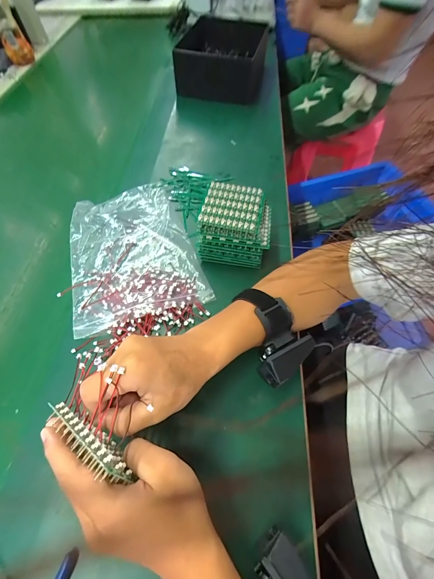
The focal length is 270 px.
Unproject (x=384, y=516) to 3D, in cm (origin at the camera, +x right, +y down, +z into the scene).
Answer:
(22.4, 30.3, 36.2)

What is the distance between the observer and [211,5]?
2.987 feet

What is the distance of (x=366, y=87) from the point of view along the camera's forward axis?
105.2 cm

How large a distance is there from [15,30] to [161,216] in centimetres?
79.5

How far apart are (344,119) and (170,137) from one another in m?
0.901

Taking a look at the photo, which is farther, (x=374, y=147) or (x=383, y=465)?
(x=374, y=147)

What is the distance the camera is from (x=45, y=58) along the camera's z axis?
0.864 meters

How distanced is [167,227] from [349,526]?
55.8 centimetres

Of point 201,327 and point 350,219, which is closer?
point 201,327

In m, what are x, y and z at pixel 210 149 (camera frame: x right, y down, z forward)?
(-0.013, -0.285, 0.550)

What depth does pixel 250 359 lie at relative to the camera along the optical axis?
30.5 cm

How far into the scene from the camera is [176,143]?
550mm

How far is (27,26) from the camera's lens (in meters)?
0.822

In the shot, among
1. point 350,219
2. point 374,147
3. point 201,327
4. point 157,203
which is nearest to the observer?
point 201,327

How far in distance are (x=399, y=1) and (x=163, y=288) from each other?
51.54 inches

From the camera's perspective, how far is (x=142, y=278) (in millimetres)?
357

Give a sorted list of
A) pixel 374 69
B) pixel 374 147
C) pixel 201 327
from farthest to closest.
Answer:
pixel 374 147 > pixel 374 69 > pixel 201 327

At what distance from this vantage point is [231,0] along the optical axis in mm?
966

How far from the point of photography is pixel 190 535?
0.188 m

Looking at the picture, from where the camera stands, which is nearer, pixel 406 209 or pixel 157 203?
pixel 157 203

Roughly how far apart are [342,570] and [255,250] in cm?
48.1

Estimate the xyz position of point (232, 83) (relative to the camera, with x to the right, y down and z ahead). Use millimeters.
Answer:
(38, -504, 660)

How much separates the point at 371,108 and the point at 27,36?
126.5 centimetres
